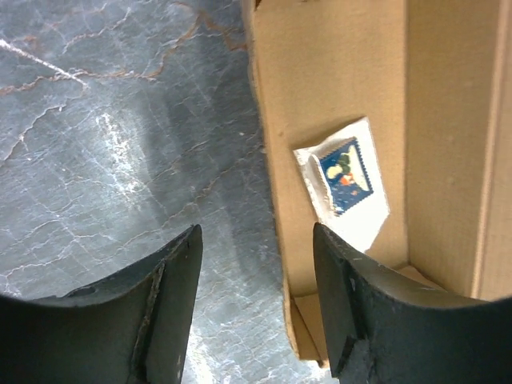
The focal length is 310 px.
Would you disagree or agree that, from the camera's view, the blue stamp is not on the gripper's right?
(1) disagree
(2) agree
(1)
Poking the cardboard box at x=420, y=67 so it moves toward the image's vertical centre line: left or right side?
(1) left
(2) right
(2)
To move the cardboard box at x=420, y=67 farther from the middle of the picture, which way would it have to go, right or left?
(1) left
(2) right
(2)
